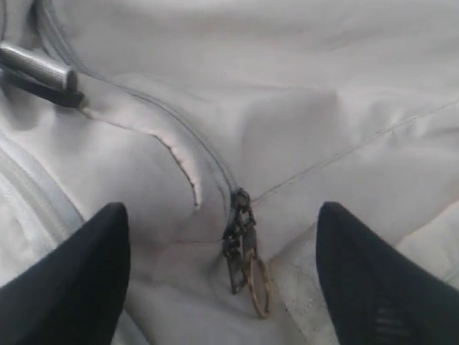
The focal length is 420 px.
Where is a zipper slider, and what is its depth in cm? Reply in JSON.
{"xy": [241, 252], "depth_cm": 21.1}
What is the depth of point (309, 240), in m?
0.252
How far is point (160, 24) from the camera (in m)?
0.285
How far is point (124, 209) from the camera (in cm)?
11.2
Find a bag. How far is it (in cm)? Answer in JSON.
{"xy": [284, 75], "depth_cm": 31.5}
